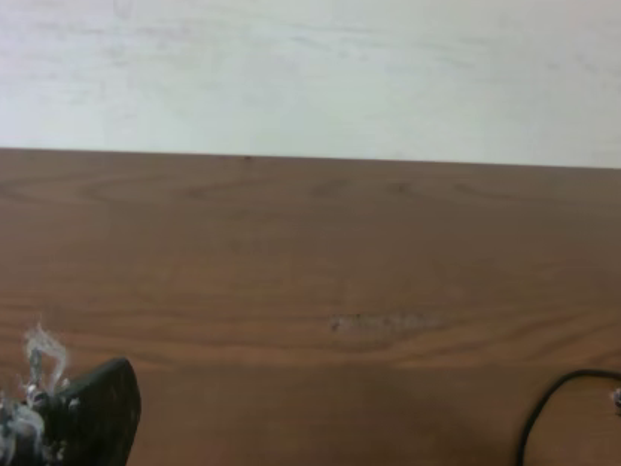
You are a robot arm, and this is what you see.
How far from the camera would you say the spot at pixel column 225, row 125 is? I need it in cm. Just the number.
59.6

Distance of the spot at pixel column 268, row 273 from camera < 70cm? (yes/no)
Yes.

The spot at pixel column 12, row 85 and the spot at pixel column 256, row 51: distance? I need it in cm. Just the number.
27.7

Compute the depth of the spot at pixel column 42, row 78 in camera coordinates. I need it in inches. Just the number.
22.7

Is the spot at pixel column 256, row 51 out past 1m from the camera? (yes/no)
No.

